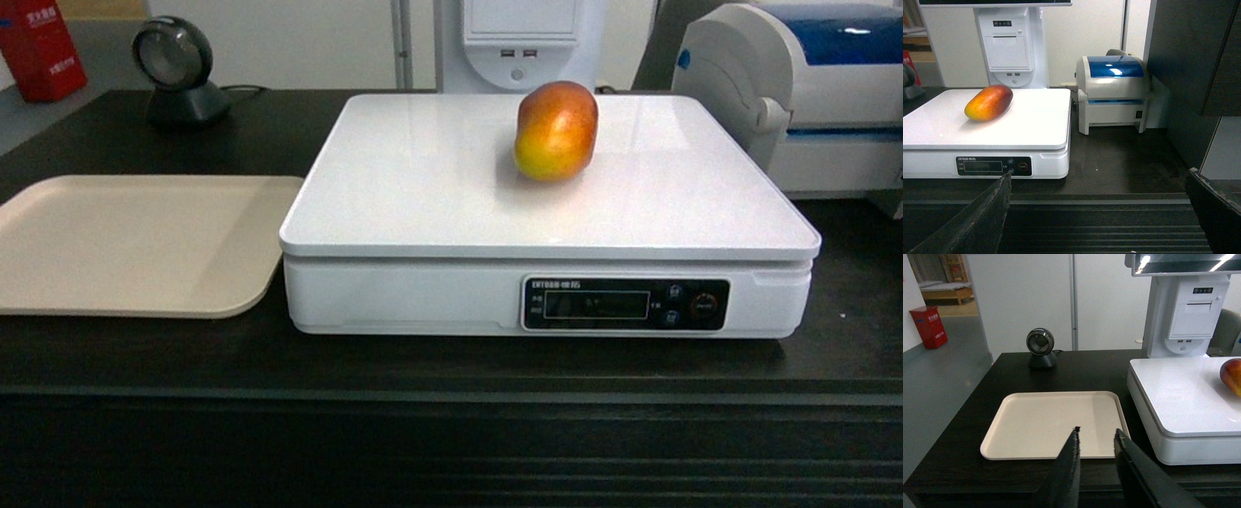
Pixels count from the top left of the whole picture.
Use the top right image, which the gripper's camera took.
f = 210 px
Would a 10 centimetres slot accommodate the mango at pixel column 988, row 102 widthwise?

Yes.

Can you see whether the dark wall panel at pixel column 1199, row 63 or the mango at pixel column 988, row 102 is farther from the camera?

That's the mango.

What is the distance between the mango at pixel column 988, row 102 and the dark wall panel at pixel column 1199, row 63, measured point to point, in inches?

It comes to 14.1 inches.

